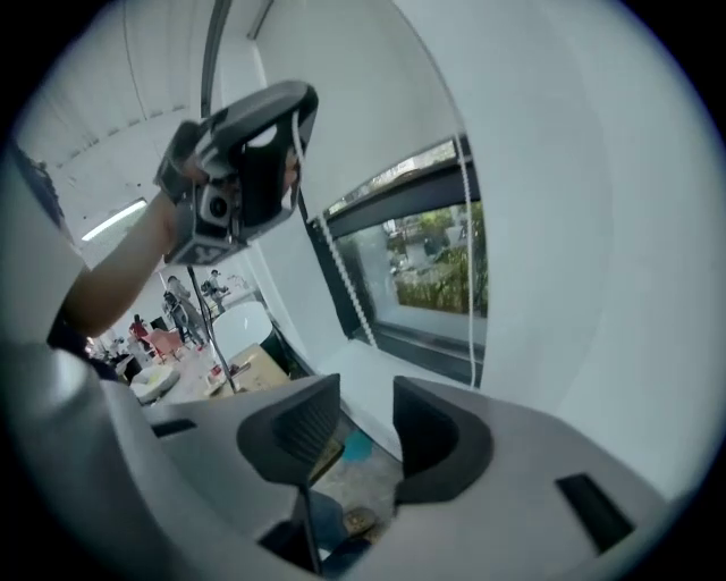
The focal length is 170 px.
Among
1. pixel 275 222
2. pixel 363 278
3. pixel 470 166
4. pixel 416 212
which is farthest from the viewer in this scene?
pixel 363 278

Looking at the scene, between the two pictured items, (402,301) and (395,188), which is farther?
(402,301)

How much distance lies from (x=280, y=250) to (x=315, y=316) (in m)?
0.37

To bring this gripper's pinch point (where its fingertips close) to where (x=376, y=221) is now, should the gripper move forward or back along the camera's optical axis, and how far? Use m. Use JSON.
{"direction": "forward", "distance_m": 0.424}

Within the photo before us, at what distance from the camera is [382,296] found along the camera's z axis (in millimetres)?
991

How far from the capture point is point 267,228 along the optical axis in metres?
0.15

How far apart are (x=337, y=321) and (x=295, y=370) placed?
34.88 inches

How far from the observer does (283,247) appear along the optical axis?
28.85 inches

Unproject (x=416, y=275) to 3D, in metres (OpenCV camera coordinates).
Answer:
(0.231, -0.077, 0.754)

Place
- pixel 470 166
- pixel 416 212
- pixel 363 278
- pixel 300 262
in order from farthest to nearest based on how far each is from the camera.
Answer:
pixel 363 278, pixel 300 262, pixel 416 212, pixel 470 166

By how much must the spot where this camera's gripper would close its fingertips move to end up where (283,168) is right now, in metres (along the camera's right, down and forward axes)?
(-0.063, -0.157, 0.011)

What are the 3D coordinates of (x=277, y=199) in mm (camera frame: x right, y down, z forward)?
(-78, -82, 130)

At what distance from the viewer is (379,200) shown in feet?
1.57

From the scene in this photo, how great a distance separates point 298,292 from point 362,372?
0.49 metres

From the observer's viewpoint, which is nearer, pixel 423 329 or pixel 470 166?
pixel 470 166

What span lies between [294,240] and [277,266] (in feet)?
0.48

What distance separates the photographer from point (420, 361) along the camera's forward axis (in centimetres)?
67.7

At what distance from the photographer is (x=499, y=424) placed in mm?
44

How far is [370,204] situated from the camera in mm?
511

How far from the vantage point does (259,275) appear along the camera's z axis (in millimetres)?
1366

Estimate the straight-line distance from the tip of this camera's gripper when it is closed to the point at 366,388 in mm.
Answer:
661

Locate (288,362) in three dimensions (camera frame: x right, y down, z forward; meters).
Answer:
(-0.739, 0.676, 1.491)

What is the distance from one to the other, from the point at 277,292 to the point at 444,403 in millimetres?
812

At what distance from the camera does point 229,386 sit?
0.67 metres

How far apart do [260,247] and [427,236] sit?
0.71 m

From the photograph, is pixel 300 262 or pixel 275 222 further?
pixel 300 262

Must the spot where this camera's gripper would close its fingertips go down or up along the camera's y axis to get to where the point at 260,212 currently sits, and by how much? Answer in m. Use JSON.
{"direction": "up", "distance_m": 0.125}
